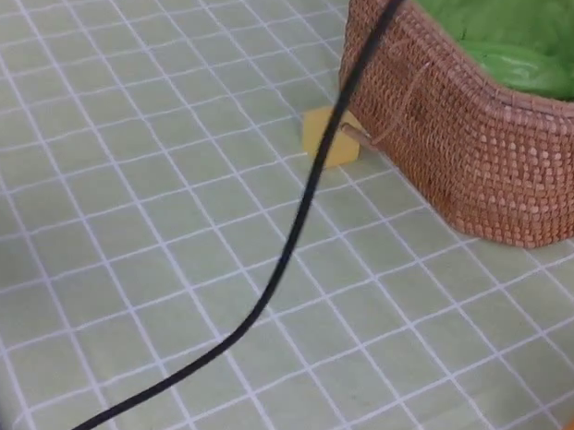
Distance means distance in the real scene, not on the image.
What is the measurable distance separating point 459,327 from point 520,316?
0.152ft

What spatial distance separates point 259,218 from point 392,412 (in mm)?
193

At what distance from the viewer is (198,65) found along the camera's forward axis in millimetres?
778

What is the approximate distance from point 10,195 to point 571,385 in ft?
1.38

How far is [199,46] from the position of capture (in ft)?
2.63

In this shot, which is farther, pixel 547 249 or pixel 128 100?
pixel 128 100

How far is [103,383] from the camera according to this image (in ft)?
1.72

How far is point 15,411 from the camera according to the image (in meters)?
0.51

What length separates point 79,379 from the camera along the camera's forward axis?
20.67 inches

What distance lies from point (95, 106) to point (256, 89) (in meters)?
0.14

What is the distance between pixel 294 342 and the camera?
0.55 metres

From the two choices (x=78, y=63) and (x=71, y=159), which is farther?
(x=78, y=63)

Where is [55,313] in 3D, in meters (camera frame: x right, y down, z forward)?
(-0.148, 0.064, 0.563)

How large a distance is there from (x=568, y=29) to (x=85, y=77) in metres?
0.41

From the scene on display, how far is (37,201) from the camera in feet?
2.10

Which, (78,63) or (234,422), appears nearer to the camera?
(234,422)

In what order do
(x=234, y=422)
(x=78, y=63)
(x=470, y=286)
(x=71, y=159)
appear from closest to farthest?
(x=234, y=422)
(x=470, y=286)
(x=71, y=159)
(x=78, y=63)

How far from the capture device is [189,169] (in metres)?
0.67

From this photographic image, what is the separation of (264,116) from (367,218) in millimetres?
146

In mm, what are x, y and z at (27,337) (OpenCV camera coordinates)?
(-162, 78, 549)

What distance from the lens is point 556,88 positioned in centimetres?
69.3

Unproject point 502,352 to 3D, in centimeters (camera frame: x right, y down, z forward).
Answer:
(14.4, 9.2, 54.8)

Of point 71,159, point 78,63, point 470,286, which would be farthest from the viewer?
point 78,63
